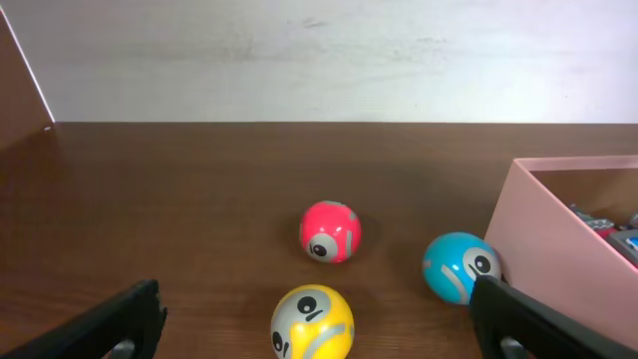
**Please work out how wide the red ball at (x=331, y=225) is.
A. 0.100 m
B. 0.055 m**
B

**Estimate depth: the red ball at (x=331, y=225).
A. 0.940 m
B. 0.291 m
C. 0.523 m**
B

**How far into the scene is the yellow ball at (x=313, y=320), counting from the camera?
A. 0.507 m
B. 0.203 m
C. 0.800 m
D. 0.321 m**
B

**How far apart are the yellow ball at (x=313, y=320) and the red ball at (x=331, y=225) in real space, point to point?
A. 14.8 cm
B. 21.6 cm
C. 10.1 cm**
C

